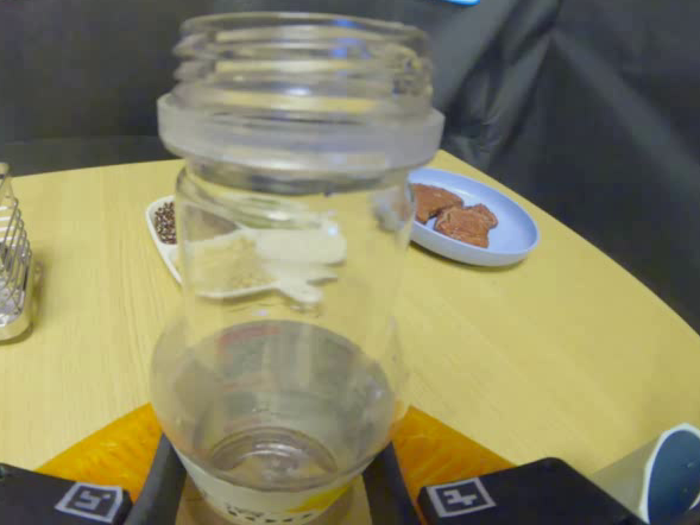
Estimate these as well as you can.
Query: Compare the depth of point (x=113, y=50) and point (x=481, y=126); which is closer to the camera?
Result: Point (x=113, y=50)
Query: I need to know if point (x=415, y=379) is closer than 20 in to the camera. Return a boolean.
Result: True
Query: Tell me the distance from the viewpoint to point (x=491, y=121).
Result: 34.5 in
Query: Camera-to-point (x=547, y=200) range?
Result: 38.7 in
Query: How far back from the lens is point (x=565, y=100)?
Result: 33.5 in
